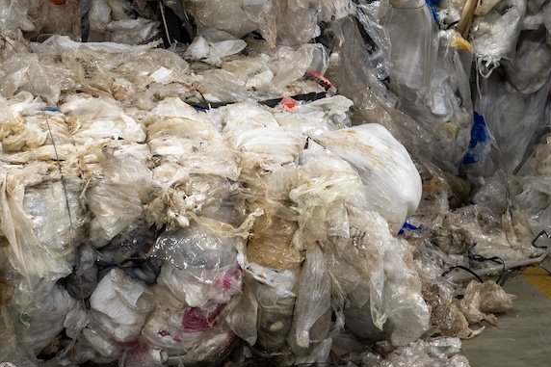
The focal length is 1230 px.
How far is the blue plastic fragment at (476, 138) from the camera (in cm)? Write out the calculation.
Endpoints: (481, 113), (469, 165)
Real size: about 23.5 cm
Size in pixels = sqrt((481 - 469)^2 + (165 - 113)^2) = 53 px
Distance = focal length * real size / size in pixels = 1230 * 23.5 / 53 = 545.4 cm
